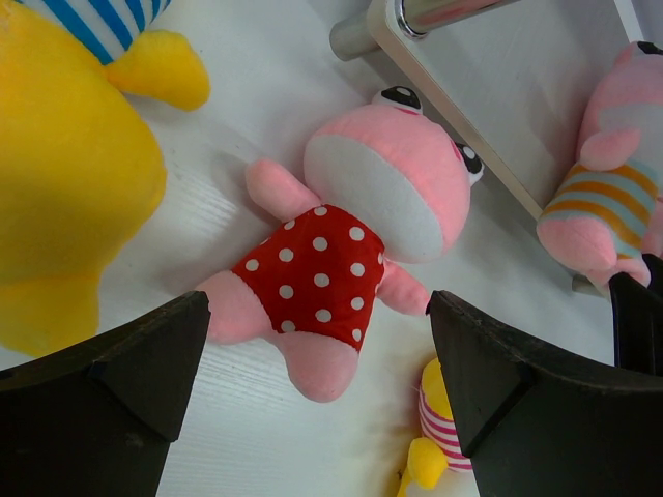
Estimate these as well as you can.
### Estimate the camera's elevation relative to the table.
9.4 inches.

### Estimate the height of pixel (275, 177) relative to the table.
1.1 inches.

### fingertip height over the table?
4.6 inches.

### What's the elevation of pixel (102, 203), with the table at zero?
2.6 inches.

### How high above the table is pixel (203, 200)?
0.0 inches.

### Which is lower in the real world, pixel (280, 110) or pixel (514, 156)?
Pixel (280, 110).

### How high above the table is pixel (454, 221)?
3.7 inches.

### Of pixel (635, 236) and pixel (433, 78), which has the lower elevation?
Pixel (433, 78).

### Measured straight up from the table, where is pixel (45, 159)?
3.0 inches.

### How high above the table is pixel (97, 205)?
2.6 inches.

